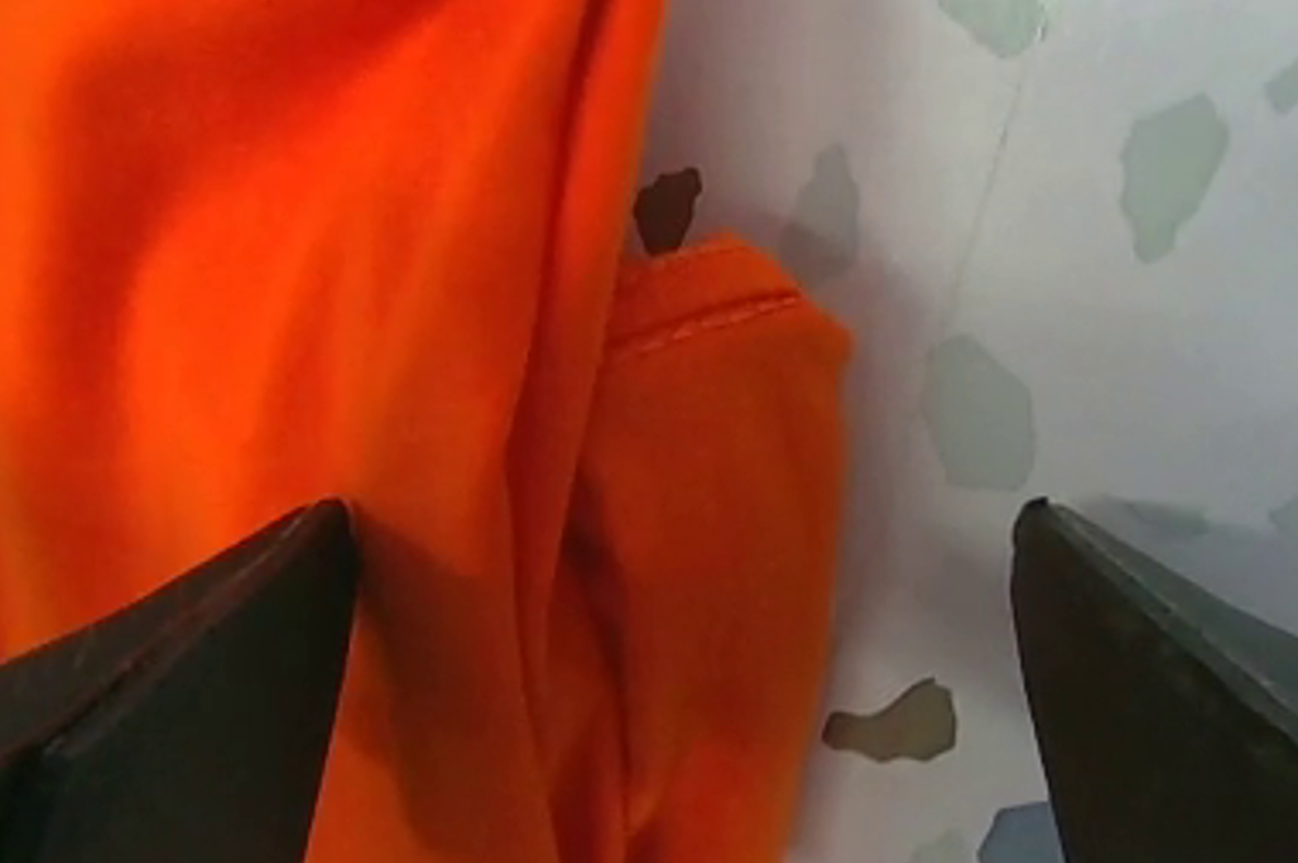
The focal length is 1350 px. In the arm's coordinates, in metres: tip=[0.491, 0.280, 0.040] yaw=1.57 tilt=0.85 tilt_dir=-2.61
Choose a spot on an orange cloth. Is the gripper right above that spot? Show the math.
Orange cloth: pixel (121, 193)
Going straight down, the gripper lands at: (679, 539)
Error right in the image ~ -0.069 m
Error up in the image ~ 0.037 m
Image right, in the arm's axes = (cos(yaw), sin(yaw)) = (cos(1.57), sin(1.57)) = (0.001, 1.000)
Image up, in the arm's axes = (-sin(yaw), cos(yaw)) = (-1.000, 0.001)
Move = error right * image right + error up * image up = -0.069 * (0.001, 1.000) + 0.037 * (-1.000, 0.001) = (-0.037, -0.069) m
Target = tip + move = (0.491, 0.280) + (-0.037, -0.069) = (0.454, 0.211) m
Distance to move = sqrt((-0.037)**2 + (-0.069)**2) = 0.078 m
Lined up (within 0.02 m)? 0.078 >= 0.02, so no
